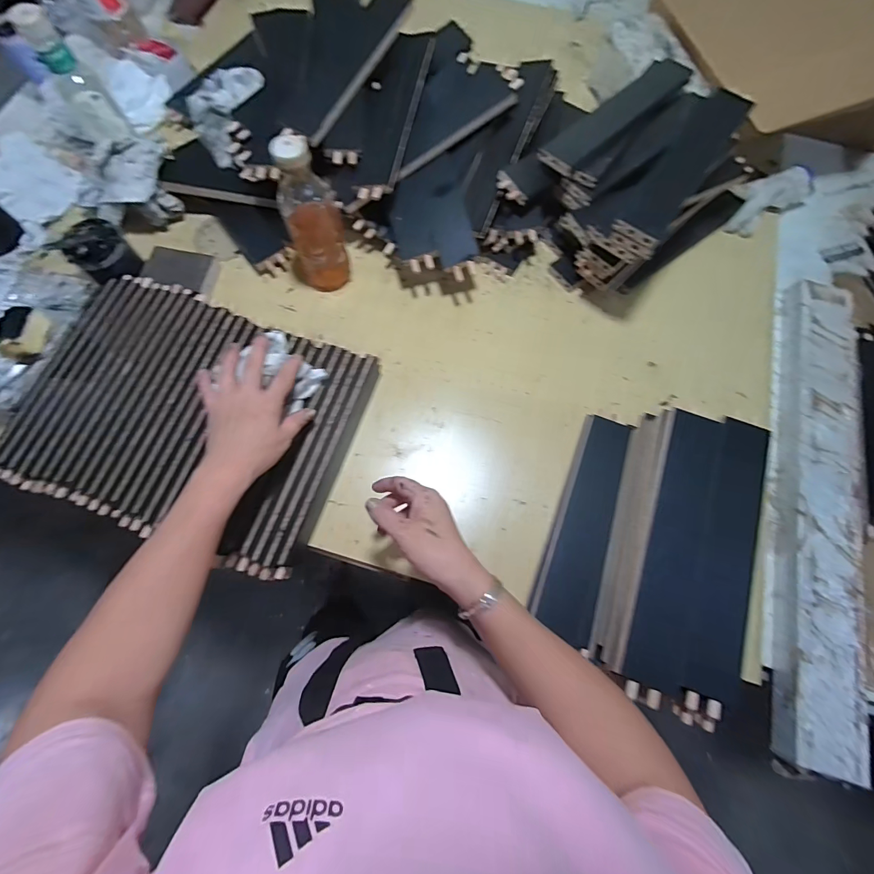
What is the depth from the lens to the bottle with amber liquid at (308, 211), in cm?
55.1
